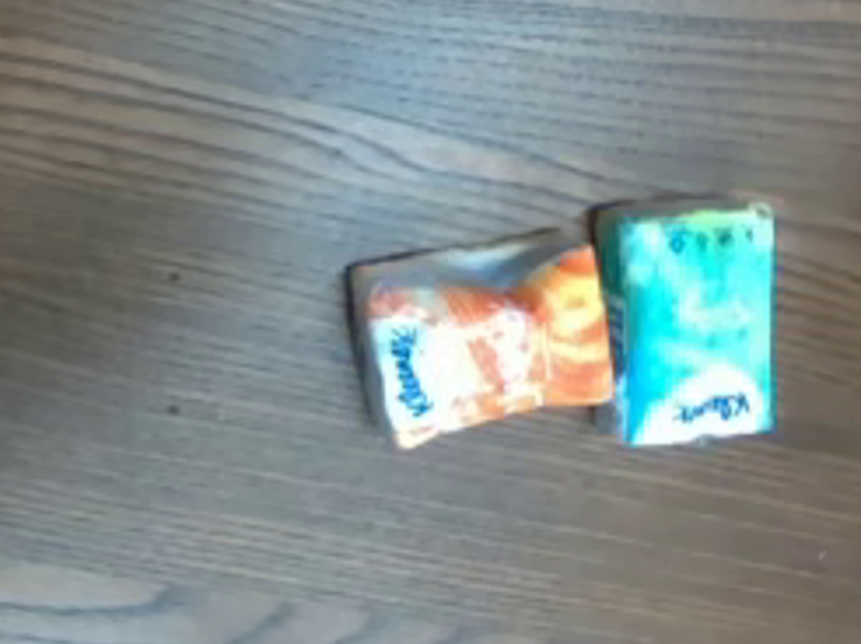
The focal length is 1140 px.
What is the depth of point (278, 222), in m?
0.359
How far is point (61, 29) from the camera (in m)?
0.343
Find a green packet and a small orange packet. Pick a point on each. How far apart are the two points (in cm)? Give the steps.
Green packet: pixel (680, 246), depth ≈ 34.9 cm
Small orange packet: pixel (481, 316), depth ≈ 34.1 cm
Offset across the image ≈ 6.6 cm
Depth offset = 34.9 - 34.1 = 0.8 cm
Distance = √(offset across the image² + depth offset²) = √(6.6² + 0.8²) = 6.6 cm
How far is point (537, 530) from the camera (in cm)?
38.5
